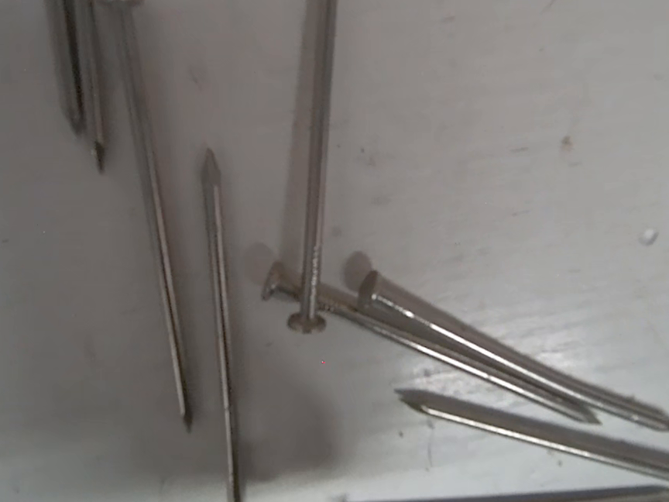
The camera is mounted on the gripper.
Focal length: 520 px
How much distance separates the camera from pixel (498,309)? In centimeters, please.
10.3
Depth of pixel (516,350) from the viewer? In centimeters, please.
10.6
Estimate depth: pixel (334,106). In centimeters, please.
9.1
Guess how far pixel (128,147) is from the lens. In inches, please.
3.5
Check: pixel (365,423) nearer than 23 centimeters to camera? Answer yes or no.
yes
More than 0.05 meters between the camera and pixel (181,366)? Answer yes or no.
yes
